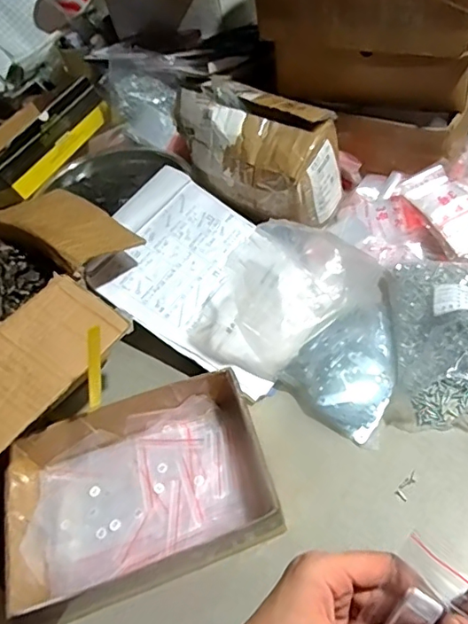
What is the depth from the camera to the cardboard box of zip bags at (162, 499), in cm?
54.4
